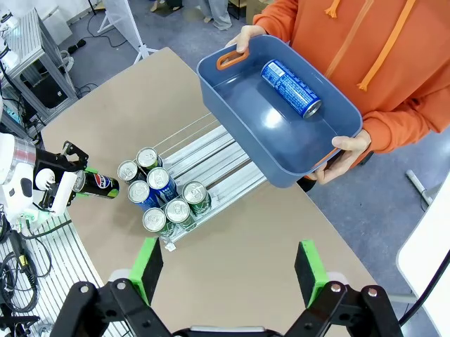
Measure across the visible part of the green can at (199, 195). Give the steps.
Real size ≈ 4.6 cm
Edge pixels: (188, 203), (207, 191)
Size in pixels = √((207 − 188)² + (203 − 191)²) = 22 px
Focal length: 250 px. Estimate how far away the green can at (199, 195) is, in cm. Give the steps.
Distance from the camera = focal length × real size ÷ size in pixels = 250 × 4.6 ÷ 22 = 52.3 cm
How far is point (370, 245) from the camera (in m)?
1.47
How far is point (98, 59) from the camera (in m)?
2.06
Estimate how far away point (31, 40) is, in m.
1.23
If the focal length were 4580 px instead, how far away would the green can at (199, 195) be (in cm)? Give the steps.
Distance from the camera = focal length × real size ÷ size in pixels = 4580 × 4.6 ÷ 22 = 957.6 cm
